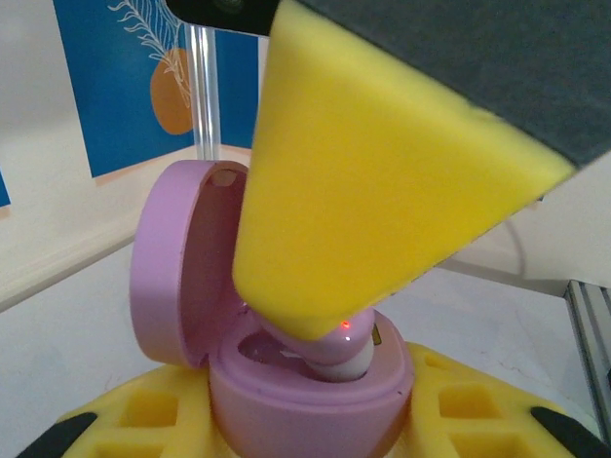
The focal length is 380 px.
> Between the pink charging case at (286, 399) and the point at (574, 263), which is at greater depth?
The point at (574, 263)
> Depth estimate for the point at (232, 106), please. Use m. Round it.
About 0.78 m
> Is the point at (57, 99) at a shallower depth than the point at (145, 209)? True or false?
False
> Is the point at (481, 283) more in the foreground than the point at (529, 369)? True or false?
False
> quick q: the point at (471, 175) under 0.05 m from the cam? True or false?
True
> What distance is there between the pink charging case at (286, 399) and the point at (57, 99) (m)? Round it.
About 0.63 m
